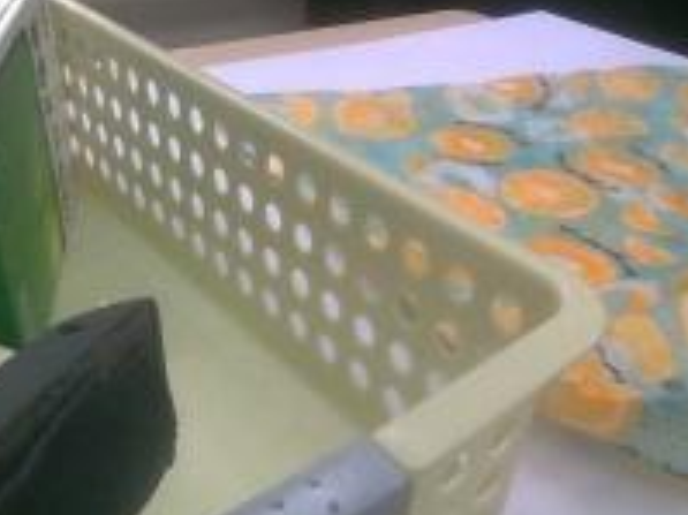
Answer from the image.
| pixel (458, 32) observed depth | 24.5 inches |
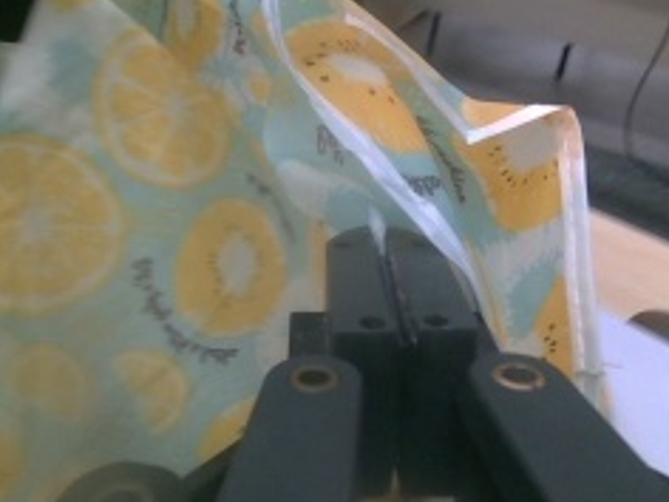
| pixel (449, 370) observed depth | 3.1 inches |
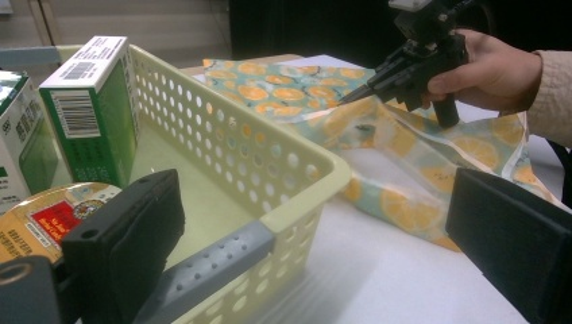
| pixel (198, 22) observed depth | 63.0 inches |
